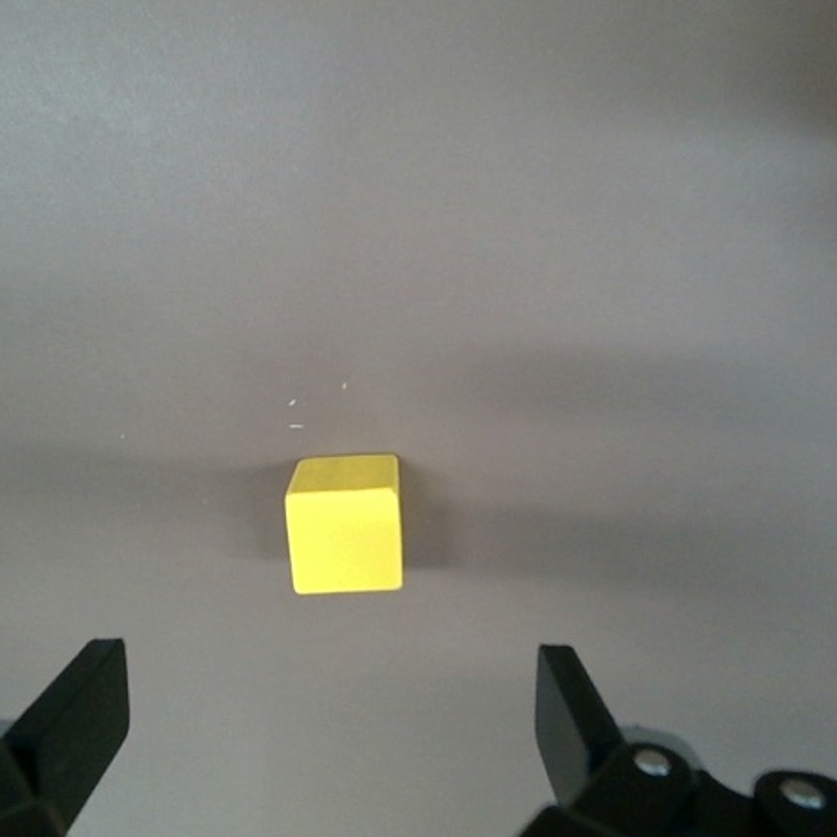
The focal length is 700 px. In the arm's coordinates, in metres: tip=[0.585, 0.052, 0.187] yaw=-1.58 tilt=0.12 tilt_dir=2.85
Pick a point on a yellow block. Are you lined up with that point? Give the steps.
Yellow block: at (341, 503)
Spot straight below the gripper: (371, 442)
Error right in the picture ≈ -0.011 m
Error up in the picture ≈ -0.014 m
Picture right, in the arm's axes = (cos(yaw), sin(yaw)) = (cos(-1.58), sin(-1.58)) = (-0.009, -1.000)
Picture up, in the arm's axes = (-sin(yaw), cos(yaw)) = (1.000, -0.009)
Move = error right × picture right + error up × picture up = -0.011 × (-0.009, -1.000) + (-0.014) × (1.000, -0.009) = (-0.014, 0.011) m
Target = tip + move = (0.585, 0.052) + (-0.014, 0.011) = (0.571, 0.063) m
Distance to move = √((-0.014)² + 0.011²) = 0.018 m
Lined up (within 0.02 m)? 0.018 < 0.02, so yes
